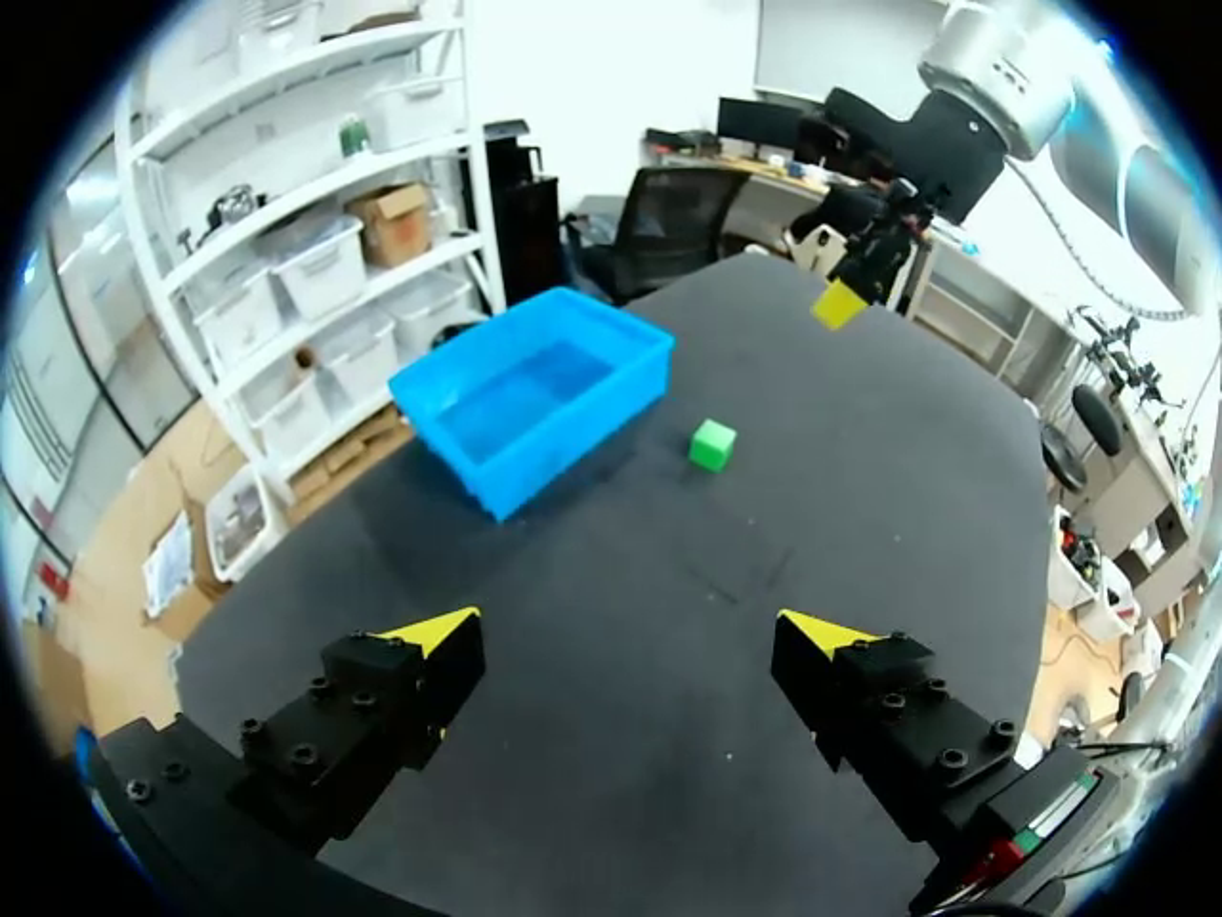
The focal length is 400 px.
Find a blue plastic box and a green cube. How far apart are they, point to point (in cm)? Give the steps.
Blue plastic box: at (531, 386), depth ≈ 41.9 cm
Green cube: at (711, 449), depth ≈ 34.3 cm
Gap across the image ≈ 18.9 cm
Depth gap = 41.9 − 34.3 = 7.6 cm
Distance = √(gap across the image² + depth gap²) = √(18.9² + 7.6²) = 20.4 cm
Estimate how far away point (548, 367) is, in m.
0.441
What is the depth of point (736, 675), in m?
0.245
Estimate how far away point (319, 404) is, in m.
1.070
